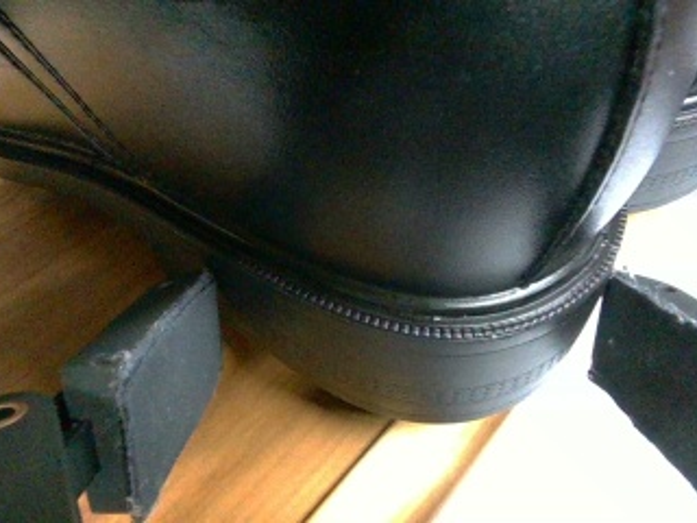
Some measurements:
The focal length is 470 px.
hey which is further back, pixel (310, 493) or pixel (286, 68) pixel (310, 493)
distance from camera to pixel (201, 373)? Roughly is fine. ~89 mm
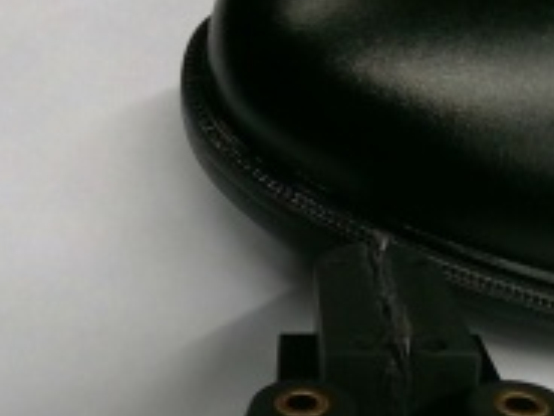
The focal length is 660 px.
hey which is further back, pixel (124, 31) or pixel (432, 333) pixel (124, 31)
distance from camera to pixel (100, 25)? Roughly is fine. ~180 mm
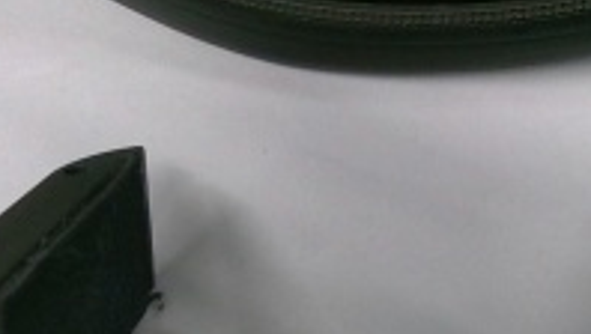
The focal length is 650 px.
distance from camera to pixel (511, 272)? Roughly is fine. ~112 mm
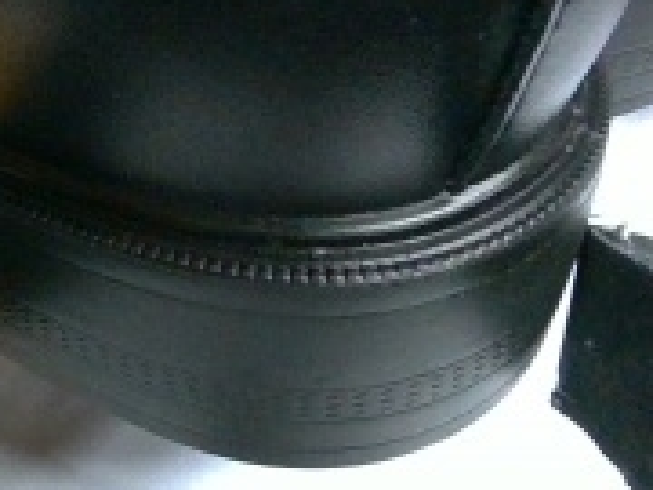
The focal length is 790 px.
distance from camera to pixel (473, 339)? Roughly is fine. ~86 mm
